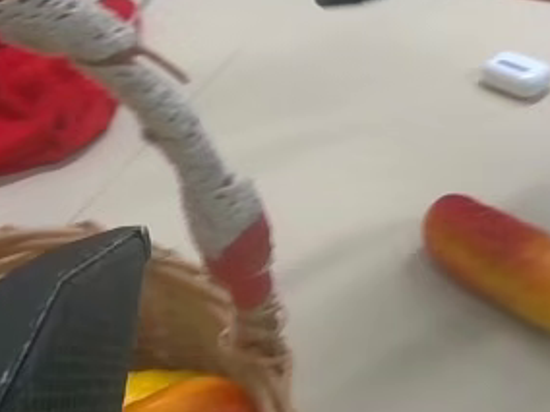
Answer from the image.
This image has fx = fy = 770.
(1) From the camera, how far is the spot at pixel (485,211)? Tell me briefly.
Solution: The spot at pixel (485,211) has a depth from the camera of 41.7 centimeters.
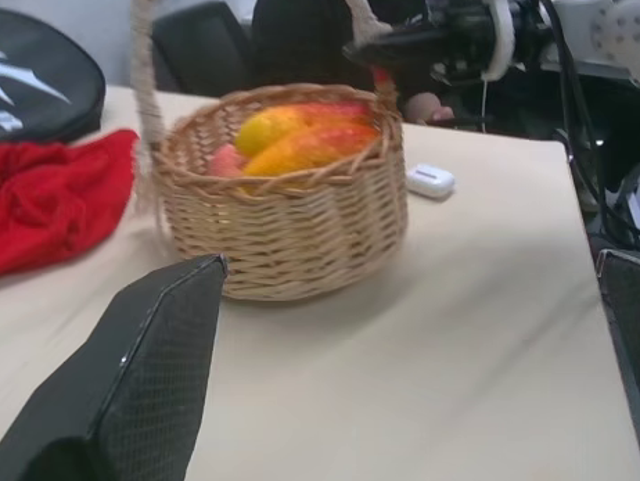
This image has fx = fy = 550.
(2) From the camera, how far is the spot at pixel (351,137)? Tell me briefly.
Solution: The spot at pixel (351,137) has a depth from the camera of 40.5 centimeters.
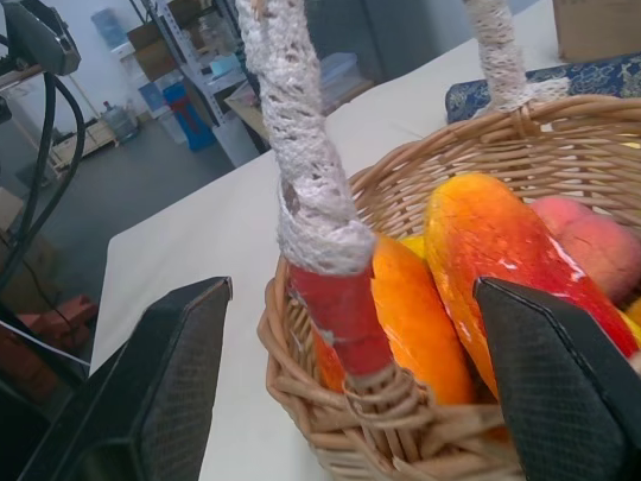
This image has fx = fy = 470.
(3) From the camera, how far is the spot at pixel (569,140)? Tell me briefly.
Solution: The spot at pixel (569,140) has a depth from the camera of 23.6 centimeters.
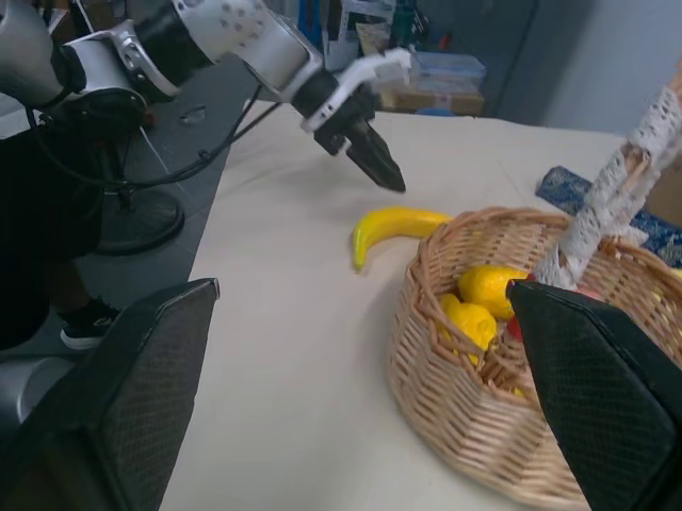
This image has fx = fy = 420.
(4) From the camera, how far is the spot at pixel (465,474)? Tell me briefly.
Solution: The spot at pixel (465,474) has a depth from the camera of 26.1 centimeters.
